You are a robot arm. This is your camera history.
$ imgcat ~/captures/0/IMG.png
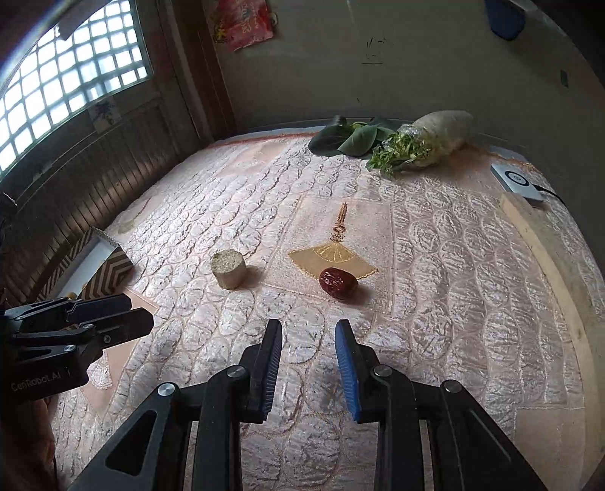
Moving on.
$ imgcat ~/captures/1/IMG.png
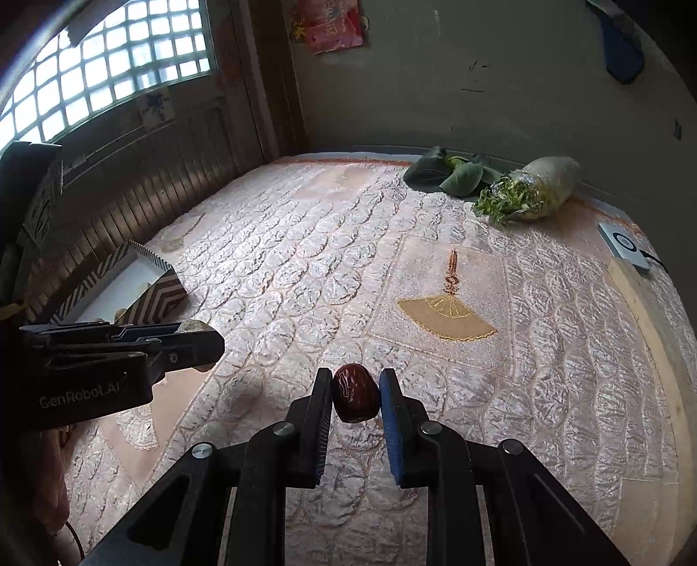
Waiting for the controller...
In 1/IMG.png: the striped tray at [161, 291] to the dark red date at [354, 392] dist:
220 mm
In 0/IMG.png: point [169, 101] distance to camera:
454 mm
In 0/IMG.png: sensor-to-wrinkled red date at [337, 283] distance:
155 mm
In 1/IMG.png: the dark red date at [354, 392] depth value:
107 mm
